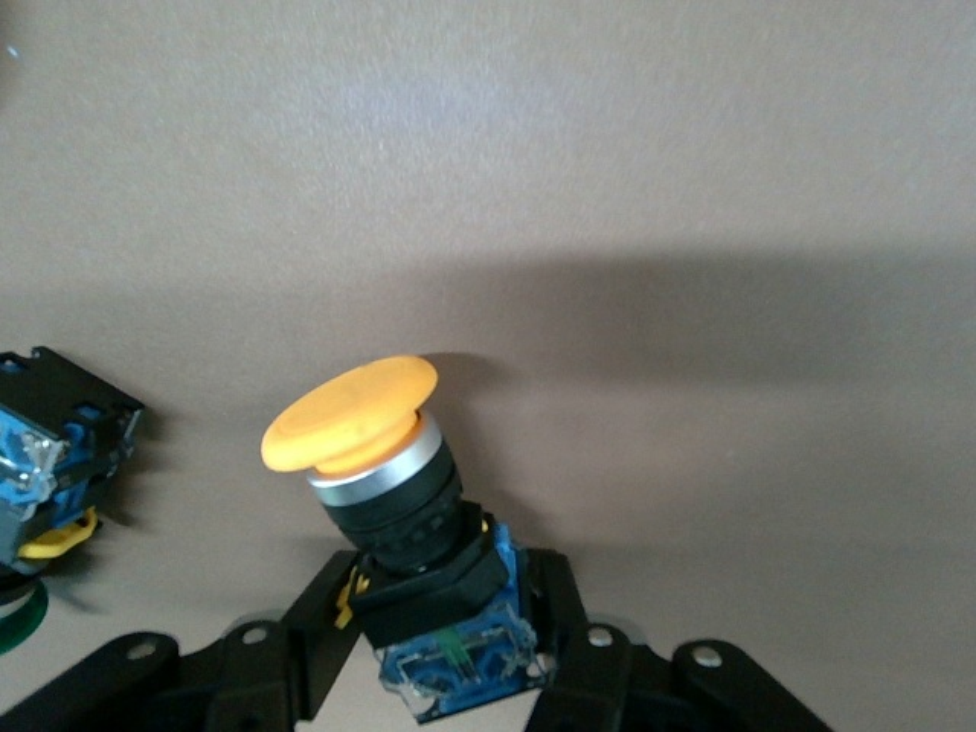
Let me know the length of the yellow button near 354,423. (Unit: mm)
38 millimeters
